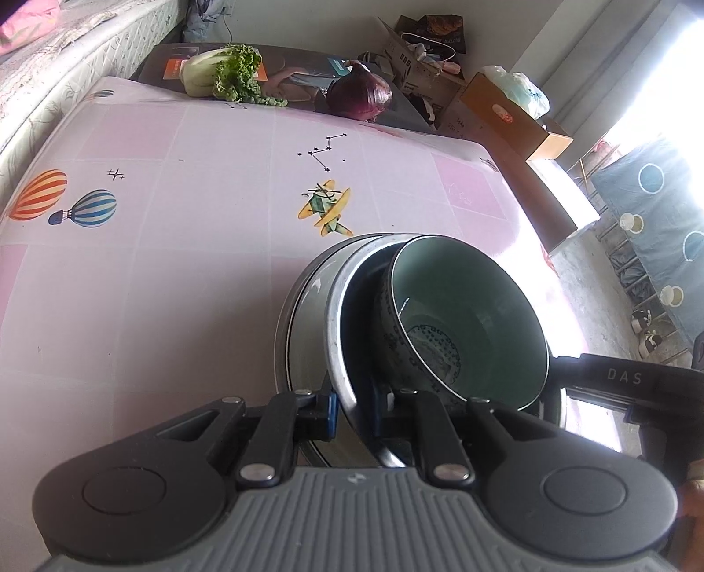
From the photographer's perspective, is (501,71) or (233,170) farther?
(501,71)

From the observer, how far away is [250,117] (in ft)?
1.003

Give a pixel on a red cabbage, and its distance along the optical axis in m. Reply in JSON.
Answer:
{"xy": [361, 95], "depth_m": 0.416}

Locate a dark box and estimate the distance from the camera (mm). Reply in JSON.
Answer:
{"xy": [291, 75], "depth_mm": 496}

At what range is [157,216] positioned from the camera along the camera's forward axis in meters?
0.211

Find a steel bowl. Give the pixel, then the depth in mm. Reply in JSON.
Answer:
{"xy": [341, 334], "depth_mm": 139}

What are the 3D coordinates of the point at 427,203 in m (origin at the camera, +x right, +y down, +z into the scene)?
(0.078, -0.106, 0.339)

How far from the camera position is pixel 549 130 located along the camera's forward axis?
0.862 metres

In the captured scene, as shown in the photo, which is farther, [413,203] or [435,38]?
[435,38]

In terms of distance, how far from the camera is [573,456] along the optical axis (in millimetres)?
56

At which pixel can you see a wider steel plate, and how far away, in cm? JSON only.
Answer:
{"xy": [298, 308], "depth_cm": 16.4}

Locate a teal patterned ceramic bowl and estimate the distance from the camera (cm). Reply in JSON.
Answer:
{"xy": [466, 317], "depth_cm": 20.9}

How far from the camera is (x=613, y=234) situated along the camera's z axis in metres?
1.790

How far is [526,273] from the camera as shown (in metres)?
0.351

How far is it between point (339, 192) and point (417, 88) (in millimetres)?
1362

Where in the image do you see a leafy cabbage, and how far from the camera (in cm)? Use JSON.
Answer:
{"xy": [224, 75], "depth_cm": 33.6}

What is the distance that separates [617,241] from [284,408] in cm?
257.6

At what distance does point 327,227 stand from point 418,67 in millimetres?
1376

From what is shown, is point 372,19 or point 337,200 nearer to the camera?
point 337,200

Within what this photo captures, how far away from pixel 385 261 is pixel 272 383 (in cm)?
9.7

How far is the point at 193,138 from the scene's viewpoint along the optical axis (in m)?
0.263

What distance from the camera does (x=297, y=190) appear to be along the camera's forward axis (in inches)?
10.83

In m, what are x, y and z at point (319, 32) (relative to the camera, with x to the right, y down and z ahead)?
(-0.175, -1.338, 1.219)
